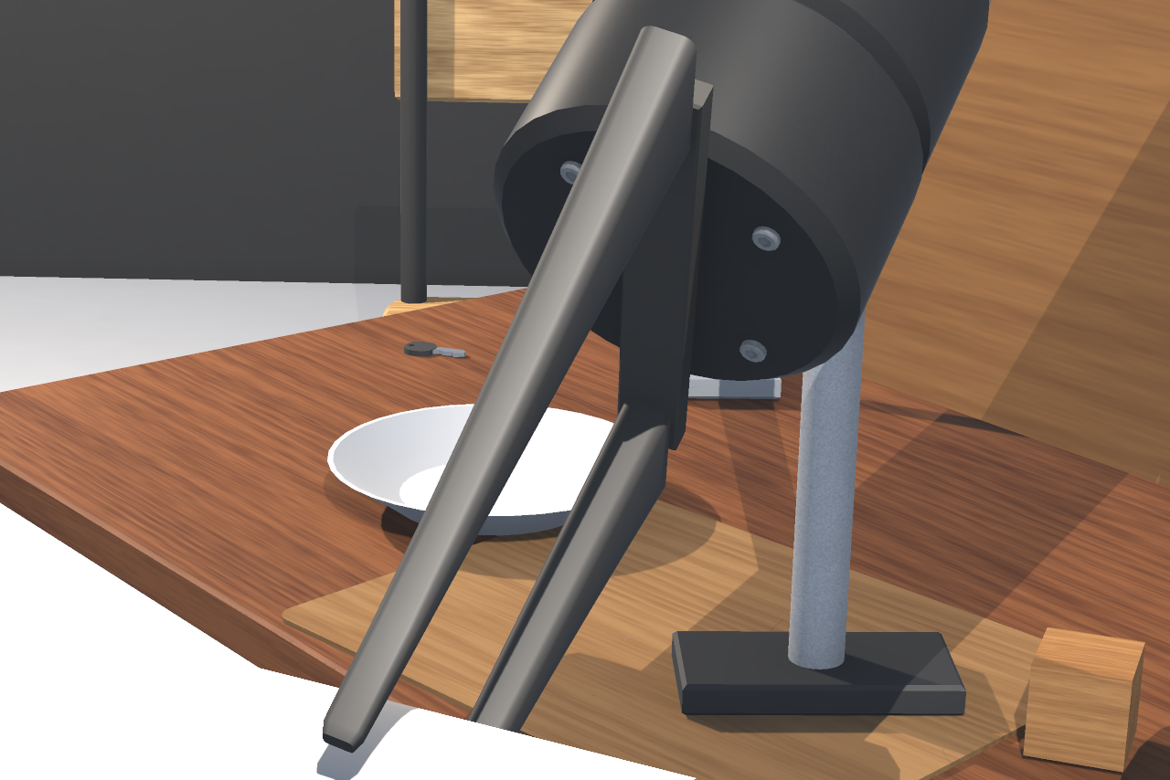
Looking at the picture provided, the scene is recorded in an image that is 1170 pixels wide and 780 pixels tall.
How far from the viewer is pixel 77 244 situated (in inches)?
171.42

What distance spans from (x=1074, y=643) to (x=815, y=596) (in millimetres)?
114

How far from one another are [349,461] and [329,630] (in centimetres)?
18.3

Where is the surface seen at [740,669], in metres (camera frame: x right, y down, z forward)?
(0.070, 0.125, 1.103)

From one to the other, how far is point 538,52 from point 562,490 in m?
1.287

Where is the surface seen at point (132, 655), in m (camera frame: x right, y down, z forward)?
(-0.070, 0.041, 0.379)

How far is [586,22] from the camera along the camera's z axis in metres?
0.456

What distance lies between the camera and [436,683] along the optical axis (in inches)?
44.01

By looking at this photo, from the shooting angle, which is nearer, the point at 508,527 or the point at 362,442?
the point at 508,527

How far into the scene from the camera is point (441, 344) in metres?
1.616

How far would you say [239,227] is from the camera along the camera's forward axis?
4.346 metres

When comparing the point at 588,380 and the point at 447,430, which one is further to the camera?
the point at 588,380

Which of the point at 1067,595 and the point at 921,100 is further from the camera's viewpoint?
the point at 1067,595

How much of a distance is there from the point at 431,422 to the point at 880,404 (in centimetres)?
29.4

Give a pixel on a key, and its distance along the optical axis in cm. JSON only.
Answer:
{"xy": [430, 350], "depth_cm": 159.2}

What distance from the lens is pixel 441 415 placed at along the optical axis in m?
1.406

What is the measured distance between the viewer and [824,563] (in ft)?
3.576

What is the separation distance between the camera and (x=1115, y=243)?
1.581 metres
